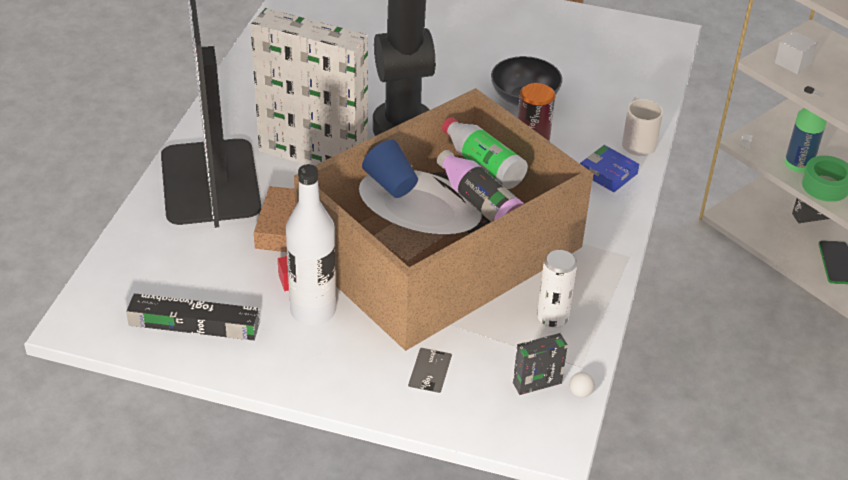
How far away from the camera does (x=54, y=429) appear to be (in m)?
2.871

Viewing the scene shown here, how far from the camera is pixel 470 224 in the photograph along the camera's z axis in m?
2.221

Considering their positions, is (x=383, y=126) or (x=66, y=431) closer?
(x=383, y=126)

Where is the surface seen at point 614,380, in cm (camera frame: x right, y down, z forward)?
(43.0, 31.7, 302.1)

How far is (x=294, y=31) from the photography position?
2.315m

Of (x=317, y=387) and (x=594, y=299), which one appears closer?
(x=317, y=387)

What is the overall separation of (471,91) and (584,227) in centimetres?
32.1

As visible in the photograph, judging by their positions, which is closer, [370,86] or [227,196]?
[227,196]

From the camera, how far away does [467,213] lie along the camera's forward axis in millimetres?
2260

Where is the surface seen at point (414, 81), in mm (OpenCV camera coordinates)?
(-18, -293, 2472)

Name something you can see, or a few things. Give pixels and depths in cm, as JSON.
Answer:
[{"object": "box", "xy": [539, 363], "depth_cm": 206.7}, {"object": "can", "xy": [537, 108], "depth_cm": 246.7}]

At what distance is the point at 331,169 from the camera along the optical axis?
7.371 feet

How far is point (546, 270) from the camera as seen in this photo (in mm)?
2136

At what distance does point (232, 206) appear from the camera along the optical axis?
2394mm

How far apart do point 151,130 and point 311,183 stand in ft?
5.622

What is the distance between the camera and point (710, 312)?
318.7 centimetres

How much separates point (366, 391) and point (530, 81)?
873mm

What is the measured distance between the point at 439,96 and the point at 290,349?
72.9cm
